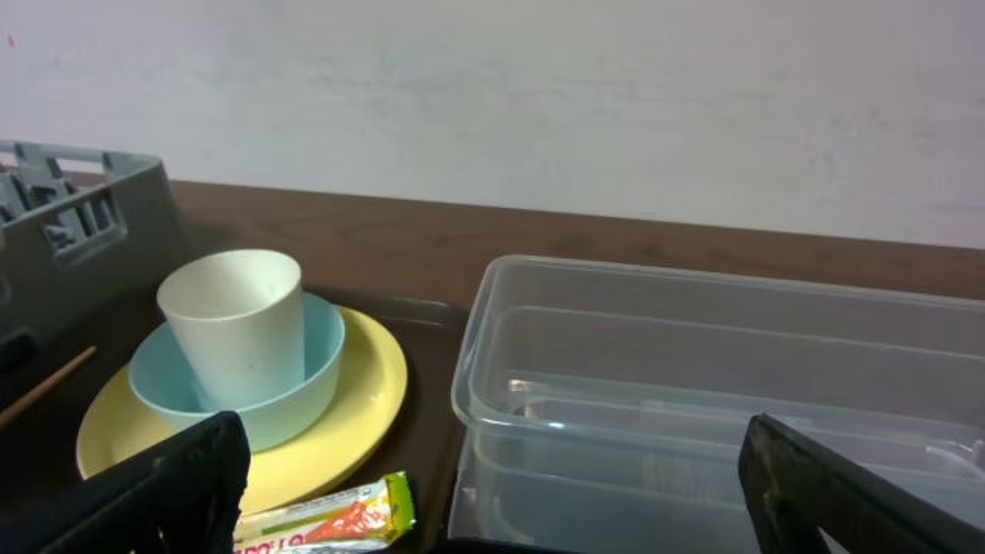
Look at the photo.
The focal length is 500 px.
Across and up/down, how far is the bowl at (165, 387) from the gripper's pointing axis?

18.7 cm left, then 10.7 cm down.

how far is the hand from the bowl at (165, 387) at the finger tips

26.8 cm.

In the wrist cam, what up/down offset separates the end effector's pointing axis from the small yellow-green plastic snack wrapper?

13.7 cm down.

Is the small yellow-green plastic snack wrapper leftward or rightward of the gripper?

Left.

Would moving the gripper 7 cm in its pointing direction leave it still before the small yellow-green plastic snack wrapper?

Yes.

